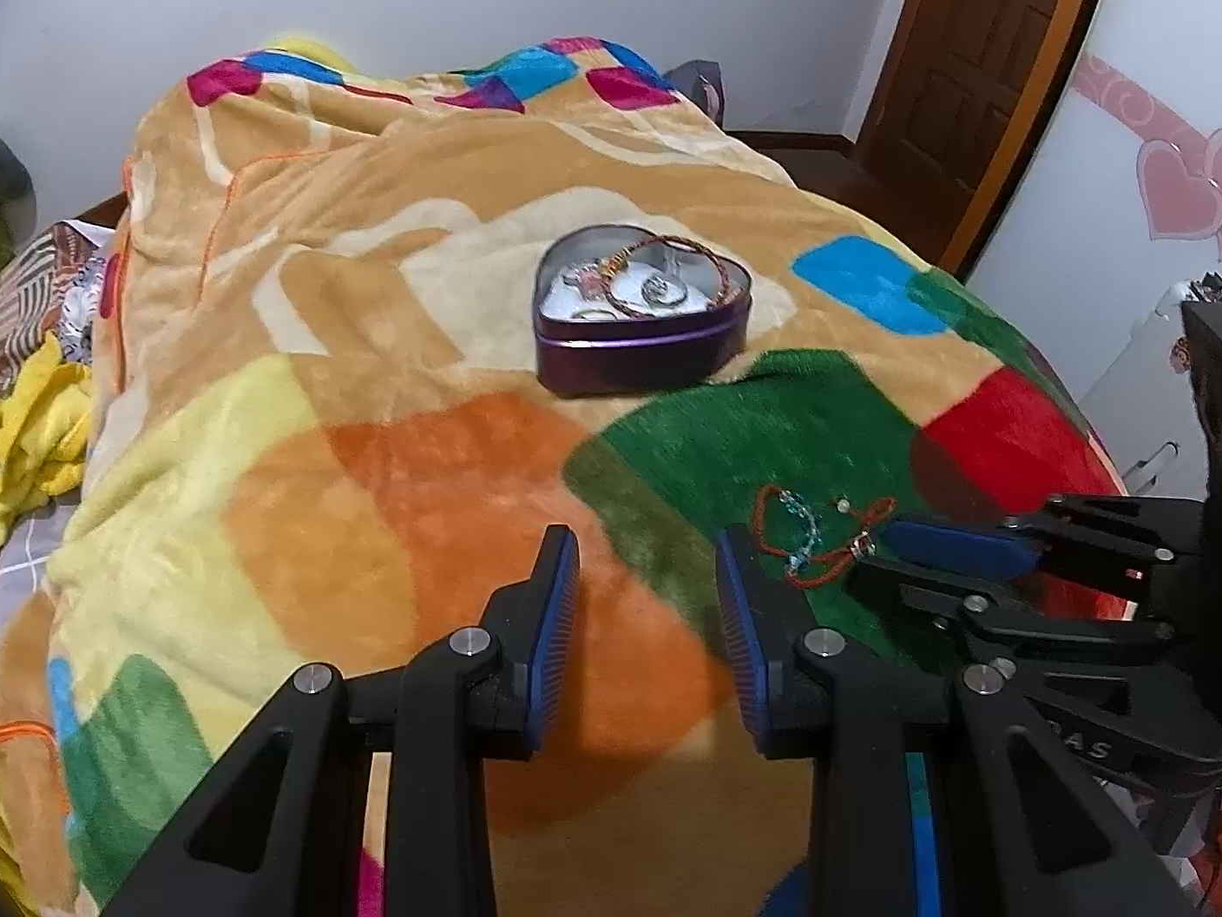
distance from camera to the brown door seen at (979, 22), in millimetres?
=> 1216 millimetres
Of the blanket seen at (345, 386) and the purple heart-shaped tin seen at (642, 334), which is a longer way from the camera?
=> the purple heart-shaped tin
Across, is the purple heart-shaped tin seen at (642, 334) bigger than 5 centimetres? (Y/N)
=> Y
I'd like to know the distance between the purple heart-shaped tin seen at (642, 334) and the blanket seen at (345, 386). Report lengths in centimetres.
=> 11.4 centimetres
